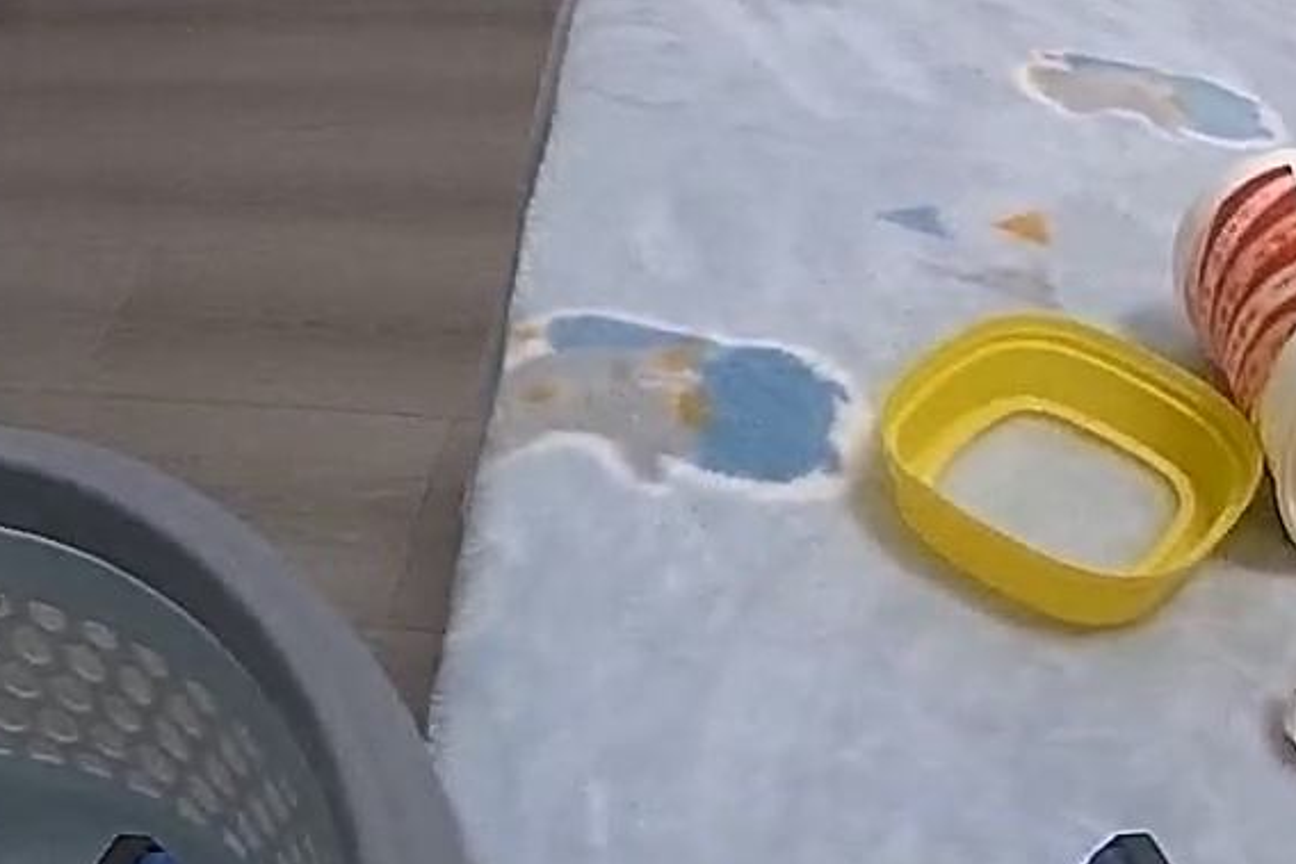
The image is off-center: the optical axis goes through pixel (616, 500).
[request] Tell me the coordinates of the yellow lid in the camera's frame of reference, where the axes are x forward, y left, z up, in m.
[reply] (0.295, -0.091, 0.035)
